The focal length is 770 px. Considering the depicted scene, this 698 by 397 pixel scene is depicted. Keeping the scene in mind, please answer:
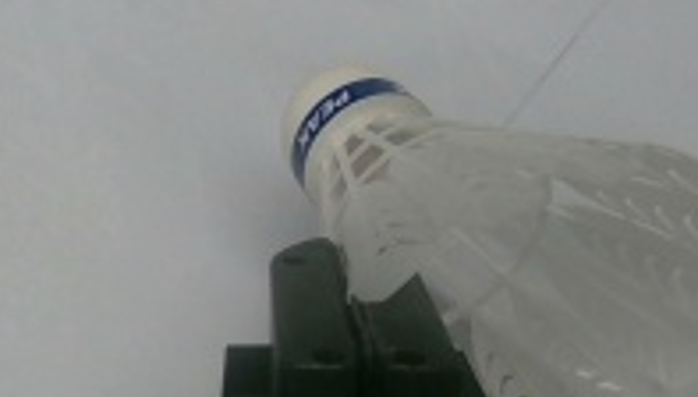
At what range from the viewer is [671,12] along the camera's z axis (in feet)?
0.600

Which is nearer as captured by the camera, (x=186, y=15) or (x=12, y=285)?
(x=12, y=285)

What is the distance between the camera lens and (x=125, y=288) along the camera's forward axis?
161 millimetres

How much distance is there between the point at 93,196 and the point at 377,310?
4.02 inches

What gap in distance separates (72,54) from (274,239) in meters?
0.076

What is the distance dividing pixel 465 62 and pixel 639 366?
83 millimetres

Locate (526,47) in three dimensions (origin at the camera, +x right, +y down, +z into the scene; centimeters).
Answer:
(3.9, -3.3, 18.2)

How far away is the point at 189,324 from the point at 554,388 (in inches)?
2.87

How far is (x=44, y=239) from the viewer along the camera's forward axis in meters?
0.168

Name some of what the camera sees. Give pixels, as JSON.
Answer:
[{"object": "shuttlecock", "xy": [515, 242]}]

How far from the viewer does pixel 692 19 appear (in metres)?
0.181

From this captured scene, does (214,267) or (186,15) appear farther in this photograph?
(186,15)

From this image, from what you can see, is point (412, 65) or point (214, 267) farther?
point (412, 65)

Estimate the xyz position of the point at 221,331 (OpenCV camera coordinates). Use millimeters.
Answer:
(-26, 27, 154)

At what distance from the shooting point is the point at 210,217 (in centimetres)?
16.7

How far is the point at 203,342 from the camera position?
153 millimetres

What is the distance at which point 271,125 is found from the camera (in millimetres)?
178

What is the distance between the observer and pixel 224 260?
0.162 m
